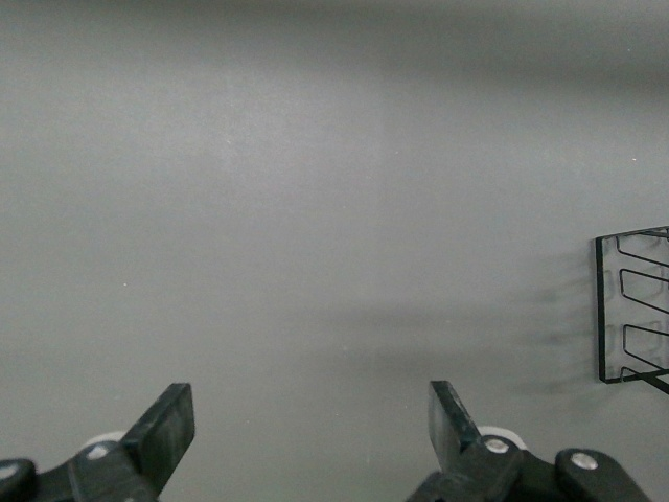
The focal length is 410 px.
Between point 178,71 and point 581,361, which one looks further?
point 581,361

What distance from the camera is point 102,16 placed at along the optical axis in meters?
0.529

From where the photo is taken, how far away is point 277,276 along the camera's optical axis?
580mm

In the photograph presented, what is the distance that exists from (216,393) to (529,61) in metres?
0.651

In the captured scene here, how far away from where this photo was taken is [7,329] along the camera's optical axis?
57.3 cm

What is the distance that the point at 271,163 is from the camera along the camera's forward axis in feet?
1.840

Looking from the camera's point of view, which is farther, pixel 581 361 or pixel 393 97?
pixel 581 361

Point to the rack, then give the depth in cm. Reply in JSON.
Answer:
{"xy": [632, 307], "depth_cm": 60.6}

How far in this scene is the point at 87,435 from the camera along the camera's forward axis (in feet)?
1.946

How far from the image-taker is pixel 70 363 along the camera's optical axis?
583 mm

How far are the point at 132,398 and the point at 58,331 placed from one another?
0.144 metres

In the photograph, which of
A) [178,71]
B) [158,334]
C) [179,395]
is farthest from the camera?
[158,334]

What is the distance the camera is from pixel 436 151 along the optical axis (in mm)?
567

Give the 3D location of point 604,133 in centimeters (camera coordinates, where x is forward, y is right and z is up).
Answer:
(57.3, 38.1, 17.4)

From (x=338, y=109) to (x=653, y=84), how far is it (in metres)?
0.447

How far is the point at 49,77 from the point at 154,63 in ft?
0.458

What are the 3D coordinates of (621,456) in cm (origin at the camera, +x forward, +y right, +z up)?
(63.5, 44.8, -31.8)

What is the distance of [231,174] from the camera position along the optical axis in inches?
22.06
